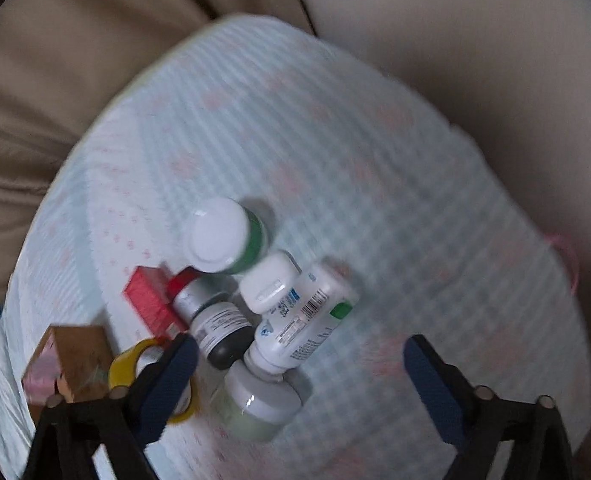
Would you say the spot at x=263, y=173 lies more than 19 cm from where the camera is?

yes

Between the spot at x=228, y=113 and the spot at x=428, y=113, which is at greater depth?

the spot at x=228, y=113

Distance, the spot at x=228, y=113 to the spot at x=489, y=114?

about 36.1 cm

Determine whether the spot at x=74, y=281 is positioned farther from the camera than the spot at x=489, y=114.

yes

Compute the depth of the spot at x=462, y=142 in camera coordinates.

about 22.1 cm

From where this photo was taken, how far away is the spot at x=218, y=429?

about 22.4 cm

